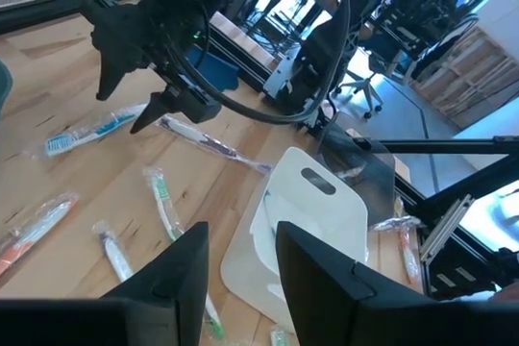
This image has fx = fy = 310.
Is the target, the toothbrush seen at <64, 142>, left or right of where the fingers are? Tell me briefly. left
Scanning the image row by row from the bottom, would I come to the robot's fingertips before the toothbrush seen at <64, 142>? Yes.
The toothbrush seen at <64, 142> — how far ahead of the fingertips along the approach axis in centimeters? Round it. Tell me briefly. Close to 23 centimetres.
